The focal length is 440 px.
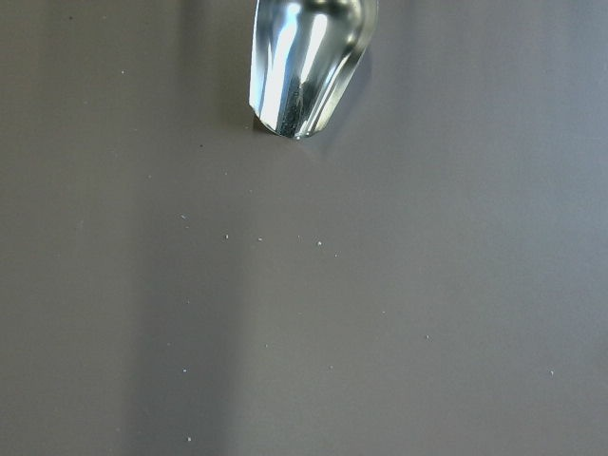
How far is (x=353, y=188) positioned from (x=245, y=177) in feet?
0.313

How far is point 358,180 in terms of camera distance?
383mm

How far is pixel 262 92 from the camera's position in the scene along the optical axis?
36.7cm

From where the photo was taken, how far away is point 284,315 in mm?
379

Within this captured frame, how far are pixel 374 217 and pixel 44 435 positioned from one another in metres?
0.342

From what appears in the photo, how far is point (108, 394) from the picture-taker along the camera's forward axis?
0.378 m

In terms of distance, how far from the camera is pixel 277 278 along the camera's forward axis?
14.98 inches

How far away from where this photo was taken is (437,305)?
377 millimetres

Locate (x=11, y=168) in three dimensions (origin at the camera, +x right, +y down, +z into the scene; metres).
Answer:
(-0.261, -0.052, 0.390)

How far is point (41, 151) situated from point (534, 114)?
43.5cm

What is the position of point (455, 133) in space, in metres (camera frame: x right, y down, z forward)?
(0.131, -0.081, 0.382)

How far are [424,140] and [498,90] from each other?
7.8 centimetres

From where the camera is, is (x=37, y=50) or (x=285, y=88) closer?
(x=285, y=88)

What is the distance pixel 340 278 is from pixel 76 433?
0.264 meters

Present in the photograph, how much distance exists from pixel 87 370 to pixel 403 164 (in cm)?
32.7

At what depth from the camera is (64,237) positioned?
15.19 inches

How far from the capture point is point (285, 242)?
38.2 cm

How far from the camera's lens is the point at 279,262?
38.1cm

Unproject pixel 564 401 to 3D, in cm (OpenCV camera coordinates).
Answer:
(22.0, 14.8, 37.1)
